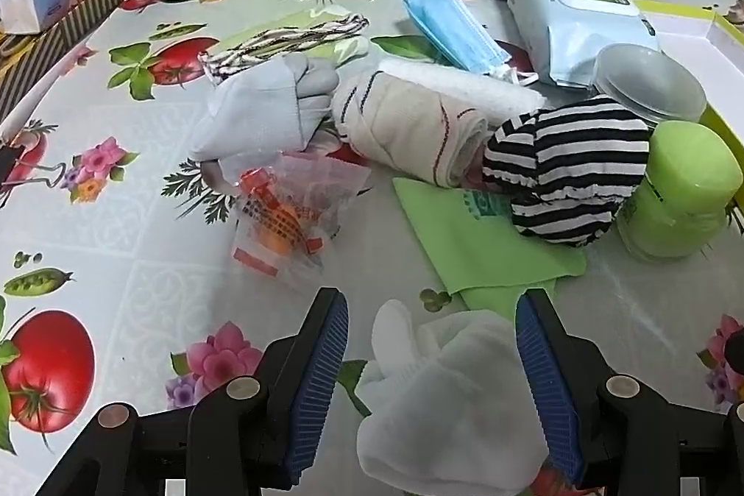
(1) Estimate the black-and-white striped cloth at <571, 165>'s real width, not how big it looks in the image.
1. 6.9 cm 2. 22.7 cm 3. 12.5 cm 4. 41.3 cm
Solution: 1.
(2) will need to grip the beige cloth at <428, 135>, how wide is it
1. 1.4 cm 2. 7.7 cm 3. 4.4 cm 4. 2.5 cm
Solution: 3.
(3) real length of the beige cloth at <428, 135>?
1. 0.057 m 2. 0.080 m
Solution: 2.
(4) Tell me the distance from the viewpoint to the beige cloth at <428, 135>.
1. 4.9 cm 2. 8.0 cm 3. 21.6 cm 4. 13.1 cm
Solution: 3.
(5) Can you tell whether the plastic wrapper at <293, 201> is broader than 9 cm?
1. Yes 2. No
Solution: 2.
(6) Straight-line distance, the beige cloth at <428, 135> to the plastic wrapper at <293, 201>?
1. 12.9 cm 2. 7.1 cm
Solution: 2.
